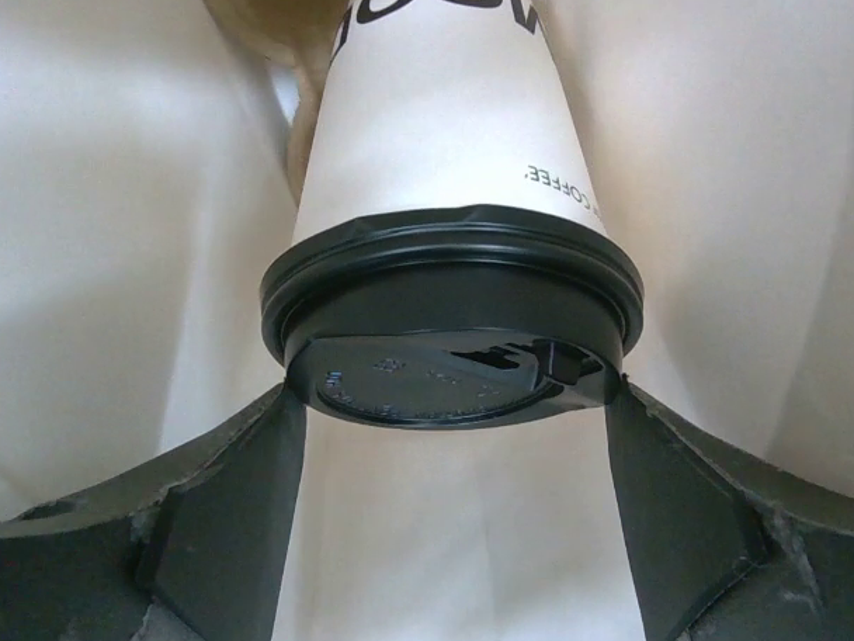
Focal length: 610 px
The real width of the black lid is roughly 8.9 cm.
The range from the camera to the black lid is 12.2 cm.
